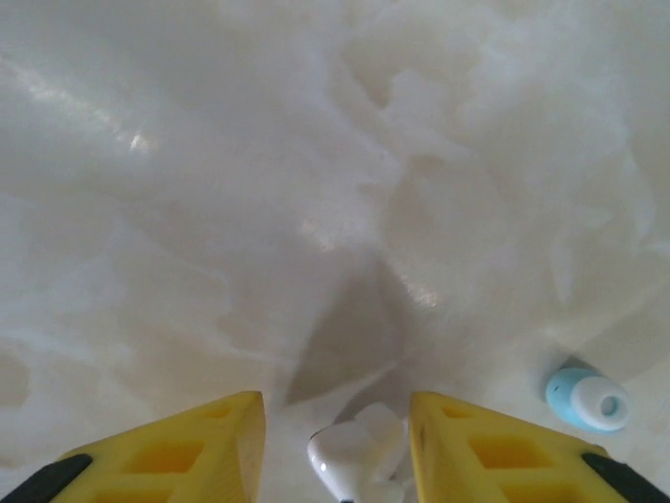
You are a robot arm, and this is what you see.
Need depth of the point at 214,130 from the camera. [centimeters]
about 8.1 cm
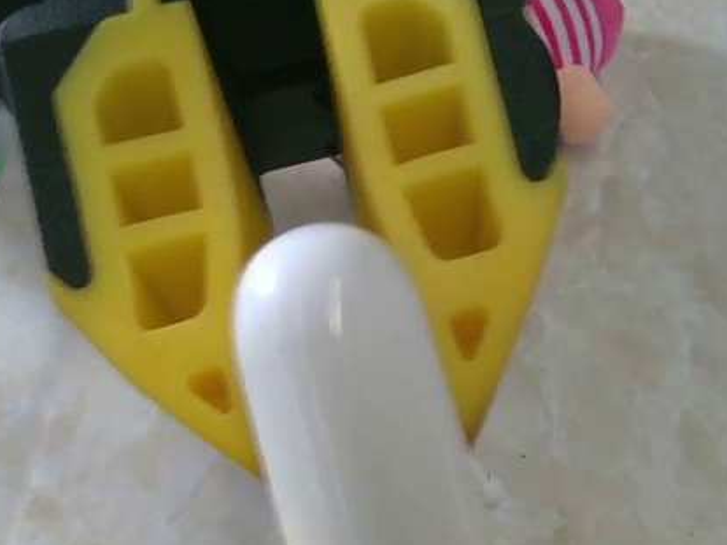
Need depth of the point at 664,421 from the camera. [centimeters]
about 30.0 cm
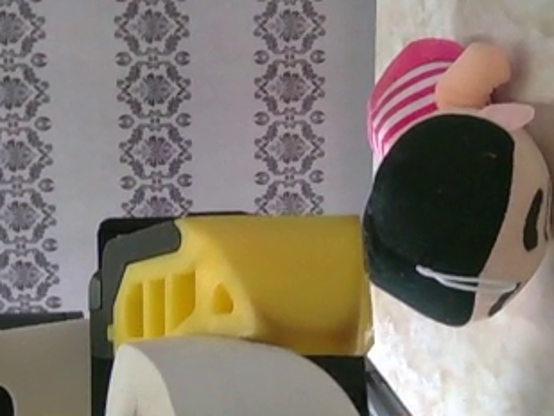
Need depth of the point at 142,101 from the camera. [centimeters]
about 67.2 cm
